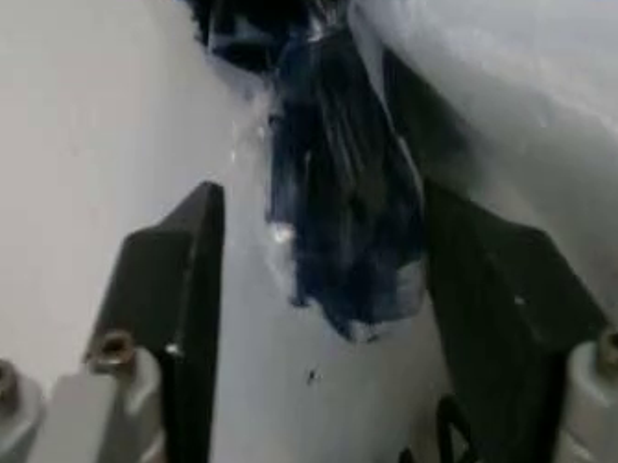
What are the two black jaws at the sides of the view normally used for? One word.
Gripping

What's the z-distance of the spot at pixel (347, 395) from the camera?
16.6 cm

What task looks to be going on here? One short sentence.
The gripper seems to be lining up to grab a crinkled, plastic-looking item.

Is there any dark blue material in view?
Yes, there's a crinkled, shiny dark blue piece in the upper middle.

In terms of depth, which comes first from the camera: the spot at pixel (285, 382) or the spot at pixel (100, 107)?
The spot at pixel (285, 382)

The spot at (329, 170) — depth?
12.8 cm

